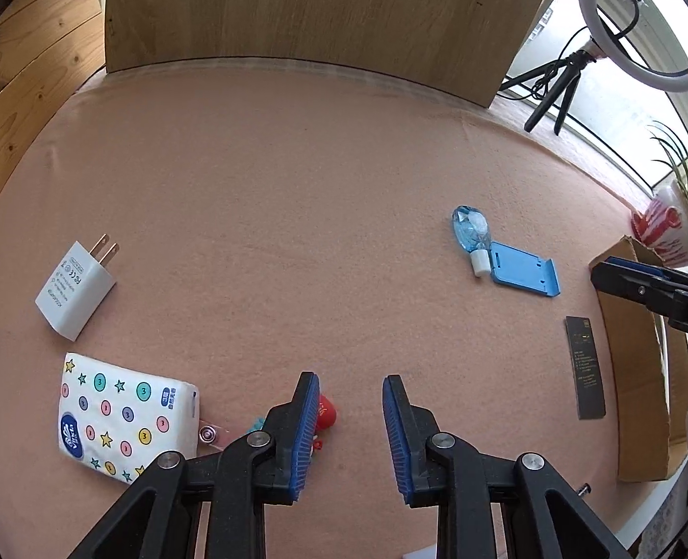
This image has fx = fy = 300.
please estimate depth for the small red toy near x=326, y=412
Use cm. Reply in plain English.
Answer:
The depth of the small red toy near x=326, y=412 is 13.2 cm.
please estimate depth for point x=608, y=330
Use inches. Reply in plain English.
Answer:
The range from the camera to point x=608, y=330 is 8.7 in.
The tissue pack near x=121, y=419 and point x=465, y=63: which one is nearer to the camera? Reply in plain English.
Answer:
Of the tissue pack near x=121, y=419 and point x=465, y=63, the lower depth value goes to the tissue pack near x=121, y=419.
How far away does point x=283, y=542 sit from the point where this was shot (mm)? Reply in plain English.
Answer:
The camera sees point x=283, y=542 at a depth of 106 mm.
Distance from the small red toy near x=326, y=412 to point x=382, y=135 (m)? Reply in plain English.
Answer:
From point x=382, y=135 to the small red toy near x=326, y=412 it is 0.233 m.
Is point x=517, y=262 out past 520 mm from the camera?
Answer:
No.
